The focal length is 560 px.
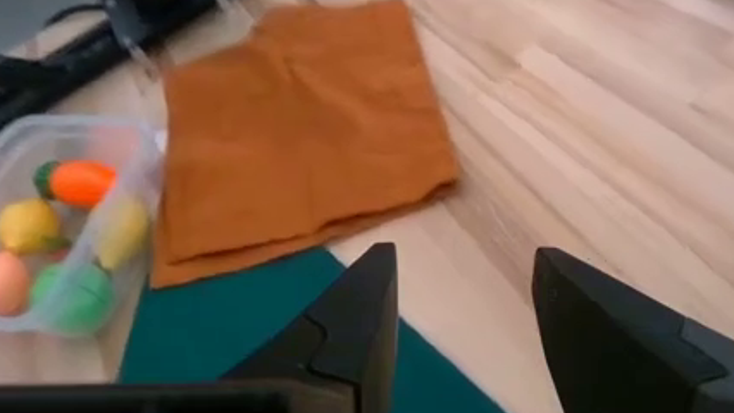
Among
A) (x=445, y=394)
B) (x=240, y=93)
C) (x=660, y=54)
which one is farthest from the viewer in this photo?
(x=240, y=93)

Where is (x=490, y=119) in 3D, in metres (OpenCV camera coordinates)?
(0.091, -0.064, 0.403)

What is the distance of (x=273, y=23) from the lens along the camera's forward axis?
0.549 metres

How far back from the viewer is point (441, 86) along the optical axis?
1.442ft

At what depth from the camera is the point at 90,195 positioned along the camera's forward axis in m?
0.465

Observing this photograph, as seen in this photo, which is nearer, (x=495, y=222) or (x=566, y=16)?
(x=495, y=222)

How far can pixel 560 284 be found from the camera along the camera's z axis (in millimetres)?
91

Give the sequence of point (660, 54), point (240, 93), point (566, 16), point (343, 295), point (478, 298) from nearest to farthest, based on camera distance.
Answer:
point (343, 295)
point (478, 298)
point (660, 54)
point (566, 16)
point (240, 93)

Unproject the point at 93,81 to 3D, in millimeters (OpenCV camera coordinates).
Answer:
(-296, -136, 620)

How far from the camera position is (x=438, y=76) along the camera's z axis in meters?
0.447

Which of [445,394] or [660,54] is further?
[660,54]

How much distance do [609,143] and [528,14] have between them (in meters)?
0.154

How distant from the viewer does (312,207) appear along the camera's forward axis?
40.3 centimetres

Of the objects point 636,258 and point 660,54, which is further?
point 660,54

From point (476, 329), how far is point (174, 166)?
0.272m

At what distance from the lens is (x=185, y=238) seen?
0.420 meters

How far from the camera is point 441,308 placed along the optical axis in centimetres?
33.6

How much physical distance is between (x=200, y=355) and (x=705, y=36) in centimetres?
40.9

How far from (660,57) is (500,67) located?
0.379ft

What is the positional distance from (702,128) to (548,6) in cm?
17.2

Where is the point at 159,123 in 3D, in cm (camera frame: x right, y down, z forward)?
(-19.3, -7.9, 53.3)

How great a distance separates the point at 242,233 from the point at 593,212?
0.785 ft

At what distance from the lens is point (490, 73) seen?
42.9cm
